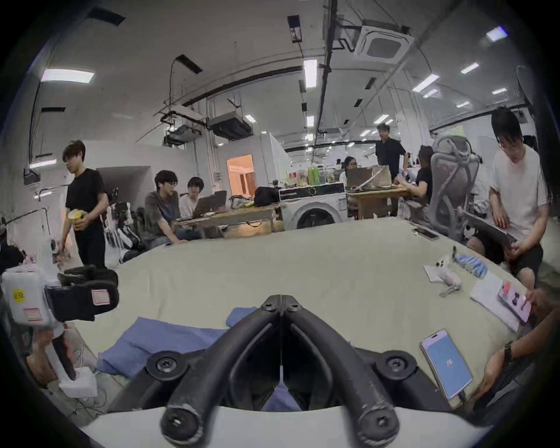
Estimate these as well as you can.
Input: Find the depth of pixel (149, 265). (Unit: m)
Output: About 0.79 meters
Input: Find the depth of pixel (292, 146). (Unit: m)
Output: About 7.56 meters
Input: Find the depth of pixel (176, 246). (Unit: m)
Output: About 1.18 meters
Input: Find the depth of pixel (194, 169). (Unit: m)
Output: About 5.81 meters
